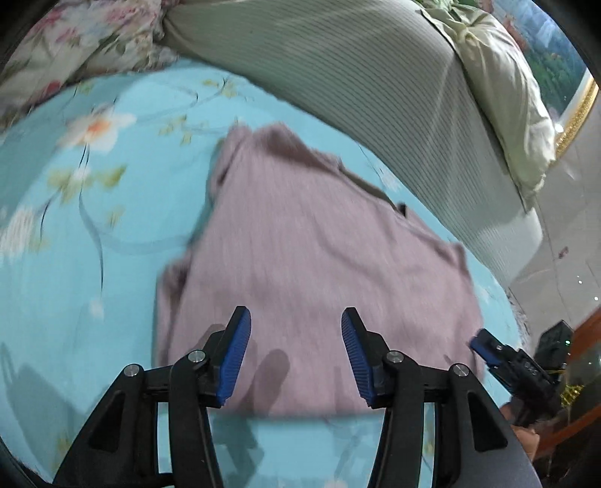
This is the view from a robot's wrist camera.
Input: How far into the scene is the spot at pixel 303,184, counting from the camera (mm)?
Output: Roughly 245 mm.
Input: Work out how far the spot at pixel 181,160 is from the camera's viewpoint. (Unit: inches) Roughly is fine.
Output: The depth is 8 in.
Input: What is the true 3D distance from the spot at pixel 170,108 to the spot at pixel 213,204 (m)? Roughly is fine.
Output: Straight line: 0.18 m.
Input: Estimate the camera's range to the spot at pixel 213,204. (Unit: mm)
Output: It's 189 mm away.
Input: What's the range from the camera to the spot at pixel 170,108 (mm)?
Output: 226 mm or so.
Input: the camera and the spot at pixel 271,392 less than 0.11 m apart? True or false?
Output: false
